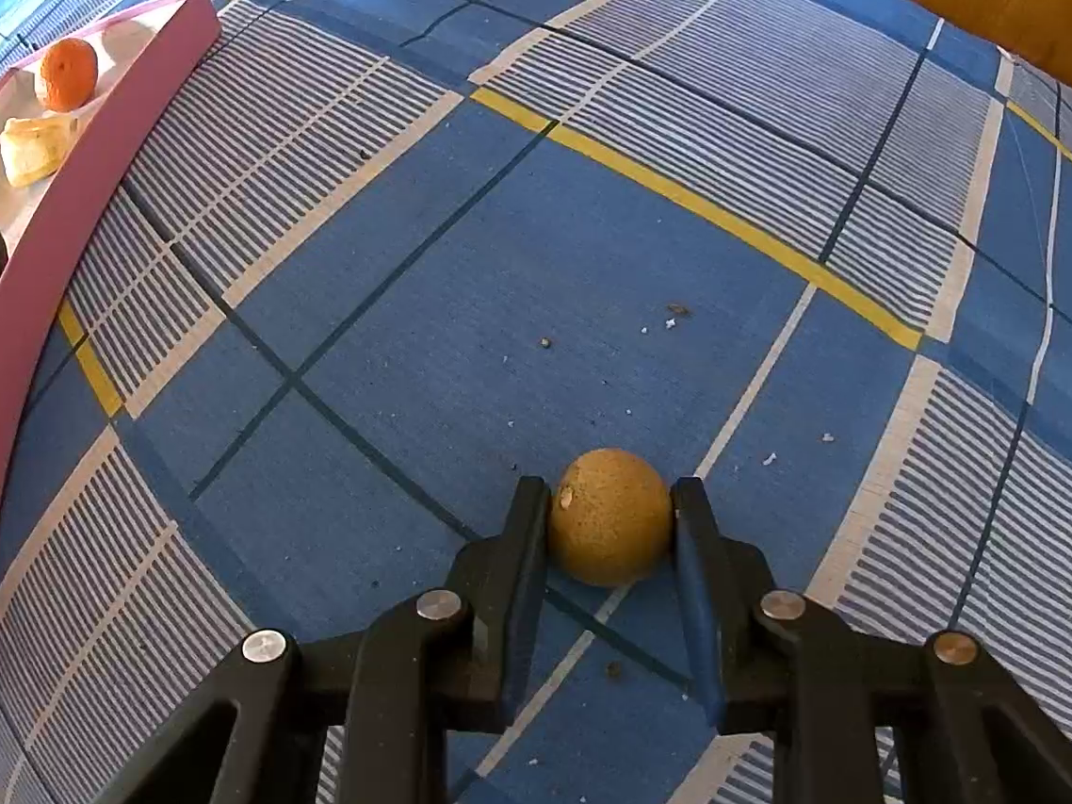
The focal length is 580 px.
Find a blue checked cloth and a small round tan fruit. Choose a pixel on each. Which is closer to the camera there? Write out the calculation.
Blue checked cloth: pixel (821, 254), depth ≈ 15.9 cm
Small round tan fruit: pixel (612, 508), depth ≈ 10.7 cm
Comparison: 10.7 < 15.9
Closer: small round tan fruit
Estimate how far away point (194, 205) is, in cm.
15.8
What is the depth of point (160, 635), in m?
0.10
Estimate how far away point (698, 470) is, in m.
0.13
